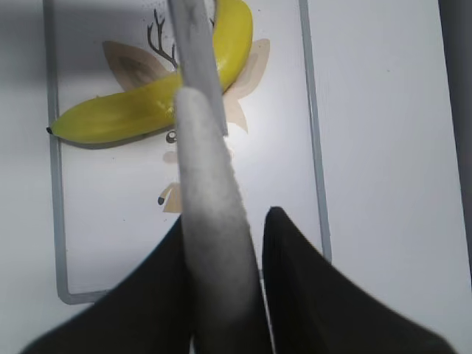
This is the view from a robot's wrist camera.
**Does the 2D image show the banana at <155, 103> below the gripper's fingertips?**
No.

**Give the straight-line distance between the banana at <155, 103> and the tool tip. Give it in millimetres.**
175 mm.

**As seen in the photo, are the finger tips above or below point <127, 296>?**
Above.

